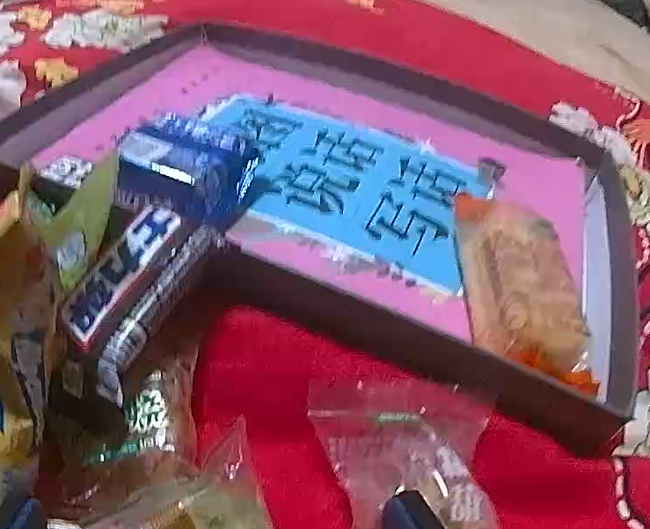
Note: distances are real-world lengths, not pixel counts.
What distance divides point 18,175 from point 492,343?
0.203 metres

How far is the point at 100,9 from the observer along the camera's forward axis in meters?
0.438

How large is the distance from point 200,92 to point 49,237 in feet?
0.747

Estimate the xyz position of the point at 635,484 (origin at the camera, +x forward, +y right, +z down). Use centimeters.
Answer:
(16.0, 11.6, 7.1)

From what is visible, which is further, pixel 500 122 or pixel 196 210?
pixel 500 122

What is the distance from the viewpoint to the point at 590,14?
3.901ft

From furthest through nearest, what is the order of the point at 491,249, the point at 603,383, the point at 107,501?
the point at 491,249 > the point at 603,383 > the point at 107,501

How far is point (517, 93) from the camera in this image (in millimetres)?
448

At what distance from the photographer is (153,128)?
246 mm

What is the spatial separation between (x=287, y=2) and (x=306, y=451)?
0.507 meters

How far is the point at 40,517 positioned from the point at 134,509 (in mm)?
38

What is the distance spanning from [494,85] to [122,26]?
1.035ft

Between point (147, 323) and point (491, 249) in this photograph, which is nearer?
point (147, 323)

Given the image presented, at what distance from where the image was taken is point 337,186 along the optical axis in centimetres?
27.2

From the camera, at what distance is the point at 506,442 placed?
0.530ft

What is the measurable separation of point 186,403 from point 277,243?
9.4 cm

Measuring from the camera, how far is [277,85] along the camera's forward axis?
357 mm

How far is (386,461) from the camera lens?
0.141 metres

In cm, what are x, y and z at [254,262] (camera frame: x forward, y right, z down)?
(18.1, -2.3, -0.1)

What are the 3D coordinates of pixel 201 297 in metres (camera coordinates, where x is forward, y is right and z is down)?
(0.186, -0.043, 0.012)

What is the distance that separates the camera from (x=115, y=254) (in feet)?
0.531

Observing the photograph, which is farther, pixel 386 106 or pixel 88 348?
pixel 386 106

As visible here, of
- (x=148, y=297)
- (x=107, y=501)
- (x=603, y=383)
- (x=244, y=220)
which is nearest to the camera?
(x=107, y=501)
